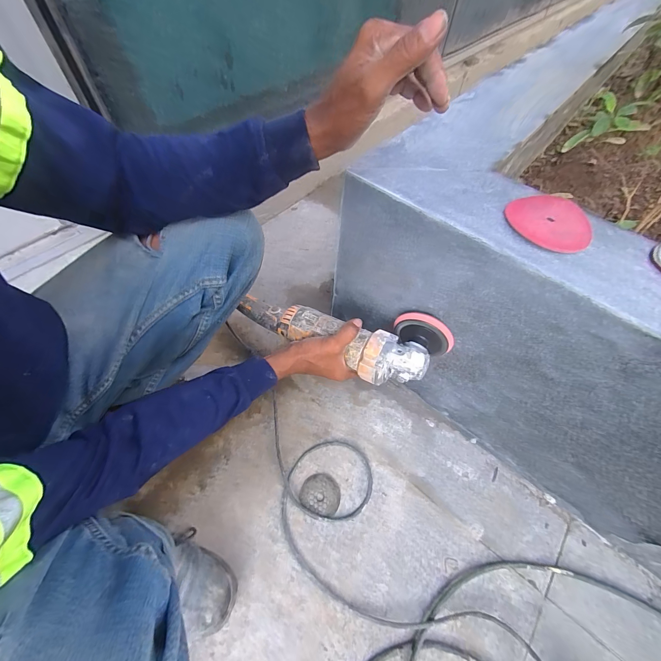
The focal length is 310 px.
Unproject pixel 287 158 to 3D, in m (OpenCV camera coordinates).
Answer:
(-0.044, -0.176, 0.313)

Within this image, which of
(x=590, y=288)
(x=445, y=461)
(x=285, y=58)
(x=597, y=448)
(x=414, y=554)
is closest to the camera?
(x=590, y=288)

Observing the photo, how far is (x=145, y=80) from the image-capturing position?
561 mm

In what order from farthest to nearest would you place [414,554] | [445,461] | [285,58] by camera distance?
[285,58]
[445,461]
[414,554]

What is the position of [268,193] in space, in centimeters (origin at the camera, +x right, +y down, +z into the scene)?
(-7.0, -15.4, 34.5)

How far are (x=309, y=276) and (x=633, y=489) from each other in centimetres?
72.4

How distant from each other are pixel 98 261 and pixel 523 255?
490 millimetres

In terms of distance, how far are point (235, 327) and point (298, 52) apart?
68.6 centimetres

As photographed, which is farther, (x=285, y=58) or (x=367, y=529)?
(x=285, y=58)

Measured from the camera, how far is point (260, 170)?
0.315 m

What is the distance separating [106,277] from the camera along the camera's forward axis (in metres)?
0.364

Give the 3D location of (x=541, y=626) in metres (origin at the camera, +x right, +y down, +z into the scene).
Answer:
(0.323, 0.453, 0.468)

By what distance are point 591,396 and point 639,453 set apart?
9.7 cm

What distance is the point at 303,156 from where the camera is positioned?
312 millimetres

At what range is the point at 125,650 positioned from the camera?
152 mm

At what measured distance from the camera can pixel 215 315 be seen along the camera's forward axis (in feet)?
1.355

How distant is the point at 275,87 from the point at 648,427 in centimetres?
93.9

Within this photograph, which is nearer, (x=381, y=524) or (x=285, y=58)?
(x=381, y=524)

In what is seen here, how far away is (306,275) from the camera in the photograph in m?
0.834

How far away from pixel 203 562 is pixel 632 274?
0.670 m

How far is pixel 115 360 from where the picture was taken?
0.370 metres

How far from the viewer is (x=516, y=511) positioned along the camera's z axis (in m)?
0.554
